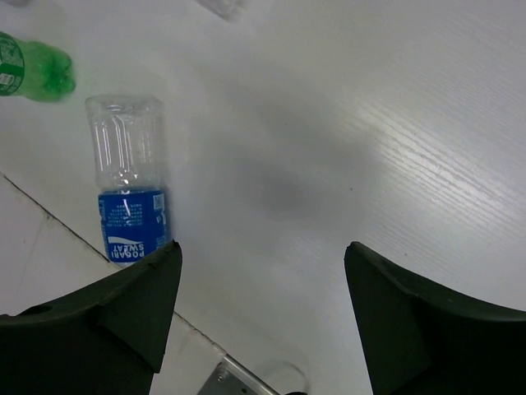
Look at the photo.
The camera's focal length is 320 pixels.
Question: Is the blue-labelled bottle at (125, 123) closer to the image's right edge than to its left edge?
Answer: no

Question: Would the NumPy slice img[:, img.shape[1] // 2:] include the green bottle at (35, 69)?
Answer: no

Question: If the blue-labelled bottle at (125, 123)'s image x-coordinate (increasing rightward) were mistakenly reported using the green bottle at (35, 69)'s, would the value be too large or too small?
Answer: too small

